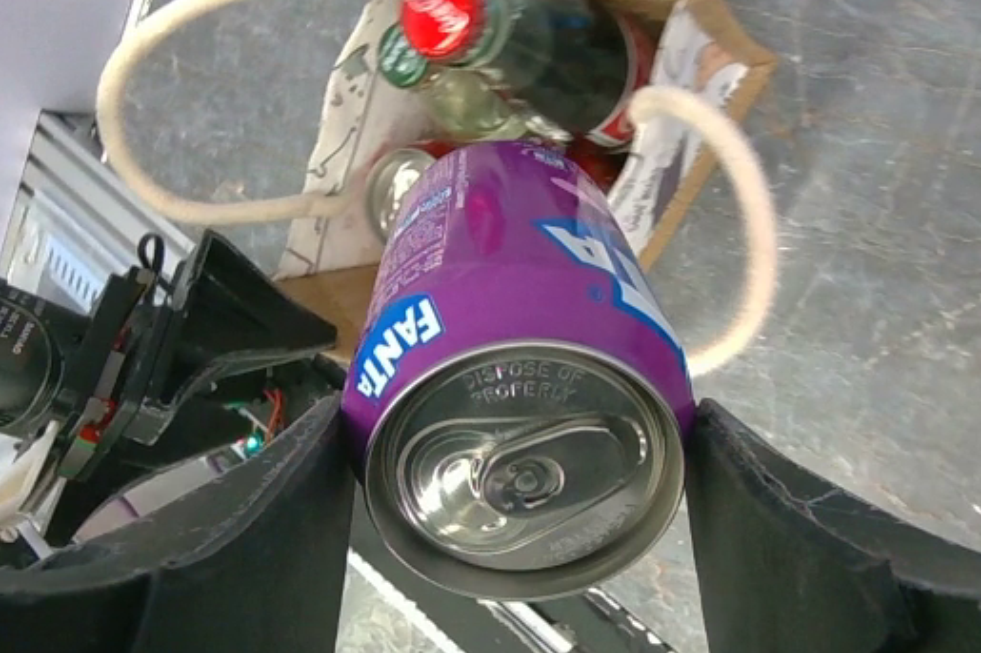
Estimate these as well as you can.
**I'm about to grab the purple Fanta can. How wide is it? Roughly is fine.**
6 cm

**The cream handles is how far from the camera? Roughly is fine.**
57 cm

